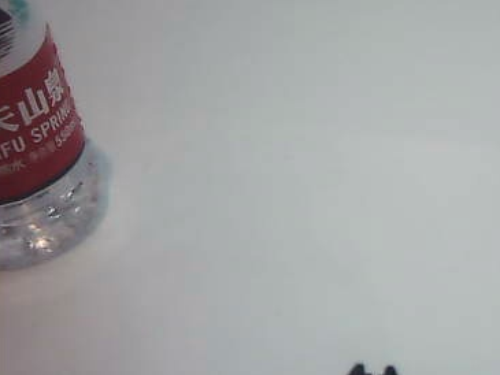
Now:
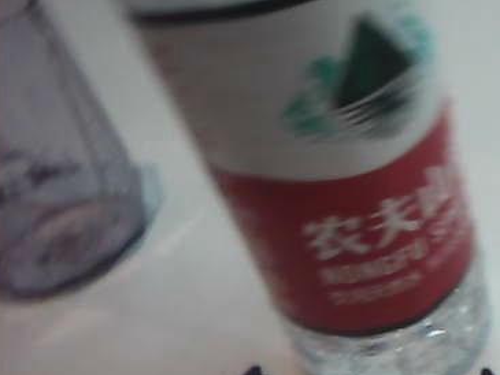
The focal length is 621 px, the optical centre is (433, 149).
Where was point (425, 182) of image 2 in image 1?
[23, 99]
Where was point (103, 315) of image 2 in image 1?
out of view
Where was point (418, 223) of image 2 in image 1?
[18, 126]
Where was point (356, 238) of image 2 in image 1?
out of view
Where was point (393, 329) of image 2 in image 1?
[5, 202]
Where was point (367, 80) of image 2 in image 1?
out of view
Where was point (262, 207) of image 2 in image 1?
out of view
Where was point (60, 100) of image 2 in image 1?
out of view
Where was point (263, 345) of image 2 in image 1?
out of view
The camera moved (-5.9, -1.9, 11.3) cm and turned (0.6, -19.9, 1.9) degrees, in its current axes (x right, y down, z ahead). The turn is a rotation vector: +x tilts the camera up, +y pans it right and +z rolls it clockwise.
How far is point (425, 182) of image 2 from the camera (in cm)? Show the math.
Match in image 1: (23, 99)
Lens distortion: small
Corrected for the turn = (23, 99) rotated by (-0.6, 19.9, -1.9) degrees = (283, 121)
Shift in x = 283 - 425 = -142 px
Pixels from centre = 283 - 433 = -150 px
Depth = (focal length × move right - pixels from centre × move ahead) / shift = (621 × (-5.9) - (-150) × 11.3) / (-142) = (-3663.9 - (-1695)) / (-142) = -1968.9 / (-142) = 13.9 cm
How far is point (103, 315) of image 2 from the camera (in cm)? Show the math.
Match in image 1: out of view, so can't triangulate
Depth by eye ≈ 22.7 cm
